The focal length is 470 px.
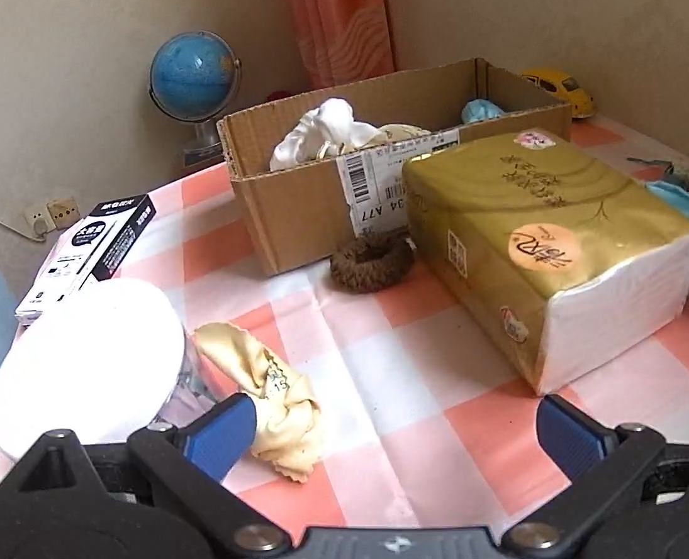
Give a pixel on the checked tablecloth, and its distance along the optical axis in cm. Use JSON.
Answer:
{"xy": [440, 431], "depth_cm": 18.7}

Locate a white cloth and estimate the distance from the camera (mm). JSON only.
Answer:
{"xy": [316, 131], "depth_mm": 336}

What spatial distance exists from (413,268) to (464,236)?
0.231 ft

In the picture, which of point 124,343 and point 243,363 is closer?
point 124,343

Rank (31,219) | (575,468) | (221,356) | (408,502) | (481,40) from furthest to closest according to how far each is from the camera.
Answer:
(31,219), (481,40), (221,356), (408,502), (575,468)

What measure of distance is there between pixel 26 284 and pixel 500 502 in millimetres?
1504

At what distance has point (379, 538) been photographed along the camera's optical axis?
0.196ft

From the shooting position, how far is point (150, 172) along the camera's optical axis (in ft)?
3.957

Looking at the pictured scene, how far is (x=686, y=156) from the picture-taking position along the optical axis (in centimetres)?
32.0

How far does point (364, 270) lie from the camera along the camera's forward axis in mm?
261

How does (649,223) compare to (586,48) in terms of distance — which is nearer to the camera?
(649,223)

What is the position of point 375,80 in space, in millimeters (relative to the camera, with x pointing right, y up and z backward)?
(23, 165, -365)

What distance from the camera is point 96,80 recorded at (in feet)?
3.331

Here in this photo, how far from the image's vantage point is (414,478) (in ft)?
0.567

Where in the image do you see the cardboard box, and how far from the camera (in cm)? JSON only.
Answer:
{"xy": [301, 204], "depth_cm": 26.4}

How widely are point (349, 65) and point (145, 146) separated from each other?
0.649m

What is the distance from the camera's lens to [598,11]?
354 millimetres

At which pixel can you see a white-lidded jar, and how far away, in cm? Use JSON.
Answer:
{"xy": [89, 363], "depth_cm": 16.6}

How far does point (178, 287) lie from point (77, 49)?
104.5 centimetres

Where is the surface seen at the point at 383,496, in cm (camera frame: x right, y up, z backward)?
(1.4, -8.5, -17.0)

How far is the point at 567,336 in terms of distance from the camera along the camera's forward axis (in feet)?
0.542
